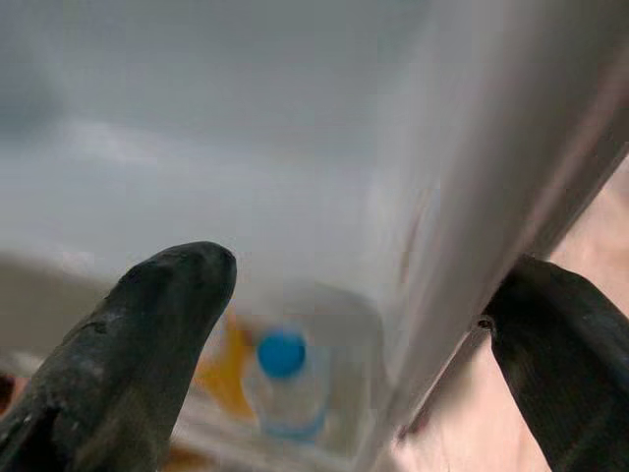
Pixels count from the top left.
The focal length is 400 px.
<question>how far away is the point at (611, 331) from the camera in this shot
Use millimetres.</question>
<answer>approx. 64 millimetres</answer>
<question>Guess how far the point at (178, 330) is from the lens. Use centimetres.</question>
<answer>approx. 7.1 centimetres</answer>
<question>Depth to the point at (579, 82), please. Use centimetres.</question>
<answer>approx. 6.8 centimetres</answer>
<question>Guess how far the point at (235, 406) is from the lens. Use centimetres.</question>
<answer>approx. 33.1 centimetres</answer>
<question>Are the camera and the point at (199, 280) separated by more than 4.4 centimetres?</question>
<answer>yes</answer>
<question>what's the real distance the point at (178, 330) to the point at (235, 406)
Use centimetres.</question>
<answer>approx. 29.3 centimetres</answer>
